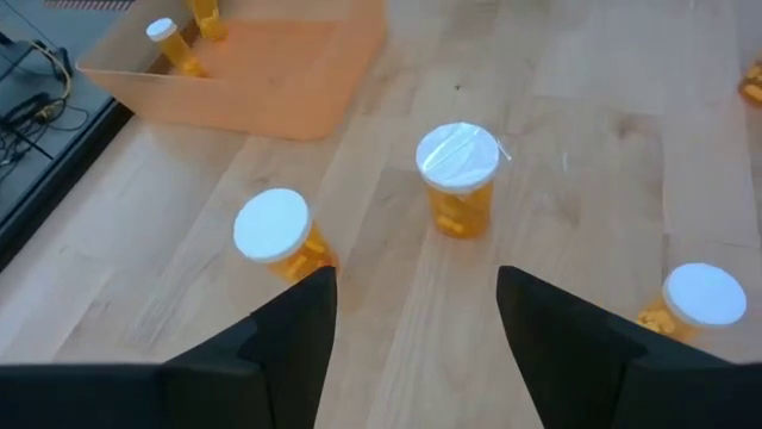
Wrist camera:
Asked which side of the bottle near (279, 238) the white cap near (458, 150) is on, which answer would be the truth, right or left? right
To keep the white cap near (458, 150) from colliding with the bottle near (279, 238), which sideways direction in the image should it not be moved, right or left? left
